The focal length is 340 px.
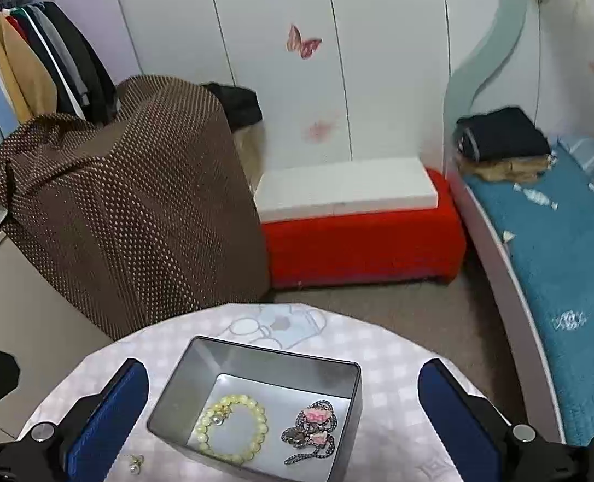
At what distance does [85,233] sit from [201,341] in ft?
1.791

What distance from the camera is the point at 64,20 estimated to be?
79.0 cm

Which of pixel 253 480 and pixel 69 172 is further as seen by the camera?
pixel 69 172

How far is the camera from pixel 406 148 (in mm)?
1254

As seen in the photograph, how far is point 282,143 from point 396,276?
2.194ft

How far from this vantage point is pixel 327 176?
1235 mm

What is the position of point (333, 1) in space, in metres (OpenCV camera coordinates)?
(0.133, -0.816, 0.930)

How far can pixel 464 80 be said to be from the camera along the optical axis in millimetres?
1019

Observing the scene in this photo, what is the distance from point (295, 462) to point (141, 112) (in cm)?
74.6

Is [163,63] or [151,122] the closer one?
[151,122]

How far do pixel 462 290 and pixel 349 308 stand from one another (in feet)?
1.473

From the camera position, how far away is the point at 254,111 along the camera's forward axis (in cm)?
109.3

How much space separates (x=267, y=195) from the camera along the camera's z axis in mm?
1200

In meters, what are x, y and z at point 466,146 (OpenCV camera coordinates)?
(0.558, -0.320, 0.983)

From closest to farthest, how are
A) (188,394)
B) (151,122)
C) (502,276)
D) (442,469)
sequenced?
(442,469) < (188,394) < (151,122) < (502,276)

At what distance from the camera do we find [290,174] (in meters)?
1.299

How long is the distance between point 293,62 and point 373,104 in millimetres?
328

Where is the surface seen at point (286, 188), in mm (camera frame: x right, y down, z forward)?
(-36, -192, 1220)

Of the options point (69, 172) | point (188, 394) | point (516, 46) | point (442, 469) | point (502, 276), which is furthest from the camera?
point (516, 46)

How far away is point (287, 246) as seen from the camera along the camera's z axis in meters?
1.150

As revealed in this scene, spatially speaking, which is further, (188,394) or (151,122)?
(151,122)

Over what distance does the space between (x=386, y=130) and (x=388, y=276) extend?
0.555 meters

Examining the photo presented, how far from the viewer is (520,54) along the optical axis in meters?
0.910
